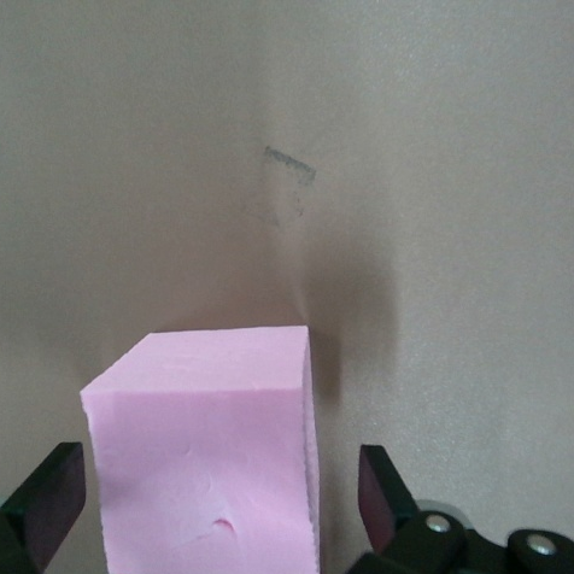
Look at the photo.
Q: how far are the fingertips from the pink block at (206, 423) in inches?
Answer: Around 2.1 inches.
